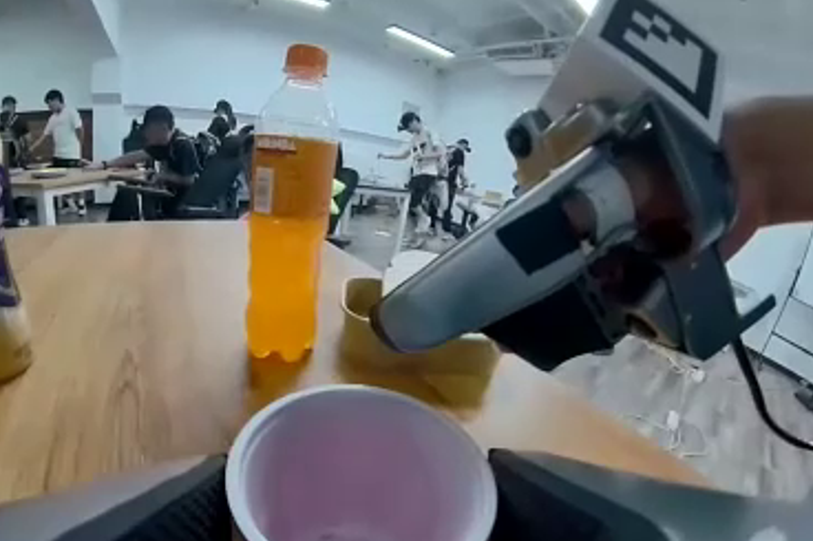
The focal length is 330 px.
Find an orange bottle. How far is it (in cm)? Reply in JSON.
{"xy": [294, 149], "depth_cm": 21.2}
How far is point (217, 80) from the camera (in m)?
4.370
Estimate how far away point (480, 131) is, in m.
5.345
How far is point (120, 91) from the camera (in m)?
3.673
